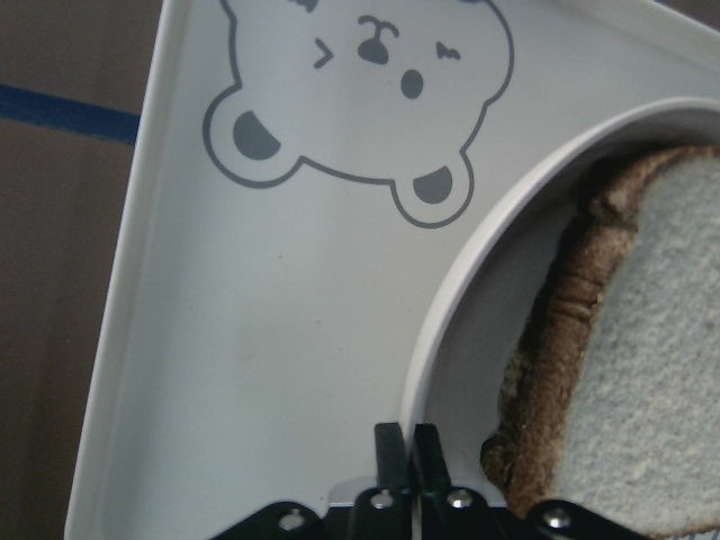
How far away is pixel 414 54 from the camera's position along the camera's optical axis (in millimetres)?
191

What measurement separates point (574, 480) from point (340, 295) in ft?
0.331

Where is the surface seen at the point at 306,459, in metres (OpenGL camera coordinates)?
(-0.023, -0.074, -0.201)

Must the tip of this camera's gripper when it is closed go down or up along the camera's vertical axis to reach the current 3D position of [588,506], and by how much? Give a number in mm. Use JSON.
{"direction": "down", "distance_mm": 20}

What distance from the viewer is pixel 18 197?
0.161 metres

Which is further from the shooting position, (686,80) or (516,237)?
(686,80)

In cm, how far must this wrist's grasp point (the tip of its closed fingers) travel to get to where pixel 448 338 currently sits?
4.0

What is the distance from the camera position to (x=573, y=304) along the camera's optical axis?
16.3 centimetres

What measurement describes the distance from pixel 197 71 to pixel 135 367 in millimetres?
101

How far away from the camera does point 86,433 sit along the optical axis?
0.562ft

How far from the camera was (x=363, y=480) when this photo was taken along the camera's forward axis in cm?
20.9

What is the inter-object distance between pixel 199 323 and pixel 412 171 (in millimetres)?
95

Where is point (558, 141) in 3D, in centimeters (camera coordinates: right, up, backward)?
(8.0, 5.3, -21.5)

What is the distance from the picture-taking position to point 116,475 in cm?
17.9

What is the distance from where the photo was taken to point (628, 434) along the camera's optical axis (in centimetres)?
16.9

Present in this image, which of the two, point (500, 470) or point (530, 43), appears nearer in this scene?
point (500, 470)

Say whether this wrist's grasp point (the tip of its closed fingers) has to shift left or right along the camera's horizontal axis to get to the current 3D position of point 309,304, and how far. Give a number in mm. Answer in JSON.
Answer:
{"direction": "left", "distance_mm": 32}

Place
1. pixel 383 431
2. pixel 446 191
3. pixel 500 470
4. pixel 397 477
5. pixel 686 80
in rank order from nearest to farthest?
pixel 397 477 < pixel 383 431 < pixel 500 470 < pixel 446 191 < pixel 686 80

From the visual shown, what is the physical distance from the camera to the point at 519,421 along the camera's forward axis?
170 mm

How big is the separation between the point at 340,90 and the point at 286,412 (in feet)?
0.393

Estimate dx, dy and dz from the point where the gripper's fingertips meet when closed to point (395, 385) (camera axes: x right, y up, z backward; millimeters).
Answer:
(0, 12, -48)

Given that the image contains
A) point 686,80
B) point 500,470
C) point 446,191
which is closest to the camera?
point 500,470

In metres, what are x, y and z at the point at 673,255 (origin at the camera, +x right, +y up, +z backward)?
(0.096, 0.004, -0.162)

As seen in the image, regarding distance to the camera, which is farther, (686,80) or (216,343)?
(686,80)

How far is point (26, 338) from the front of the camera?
0.547 feet

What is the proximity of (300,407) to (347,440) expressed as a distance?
2.4 cm
